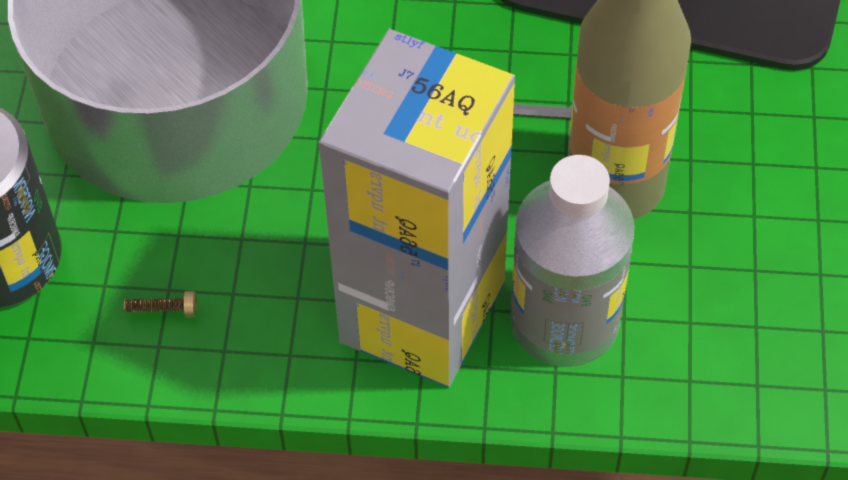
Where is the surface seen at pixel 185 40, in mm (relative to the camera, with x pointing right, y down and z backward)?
(-151, -126, -1161)

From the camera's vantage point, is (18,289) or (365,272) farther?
(18,289)

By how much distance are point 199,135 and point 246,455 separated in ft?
2.88

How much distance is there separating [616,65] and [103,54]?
14.06 inches

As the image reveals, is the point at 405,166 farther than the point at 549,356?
No

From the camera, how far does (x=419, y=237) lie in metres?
0.91

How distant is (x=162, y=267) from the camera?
1.08 meters

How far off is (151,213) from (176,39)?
0.13 m

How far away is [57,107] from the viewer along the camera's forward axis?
3.437ft

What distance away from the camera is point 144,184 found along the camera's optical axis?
3.557ft

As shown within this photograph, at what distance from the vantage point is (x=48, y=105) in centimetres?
105.8

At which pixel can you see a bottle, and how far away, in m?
(570, 264), 0.952 m

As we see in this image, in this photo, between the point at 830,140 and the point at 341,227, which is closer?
the point at 341,227

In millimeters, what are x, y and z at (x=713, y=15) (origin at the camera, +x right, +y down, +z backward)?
(183, -142, -1159)

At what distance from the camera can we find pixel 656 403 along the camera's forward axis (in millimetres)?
1026

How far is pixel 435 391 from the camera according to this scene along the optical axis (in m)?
1.03

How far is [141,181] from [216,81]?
9.7cm

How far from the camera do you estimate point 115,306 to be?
41.87 inches
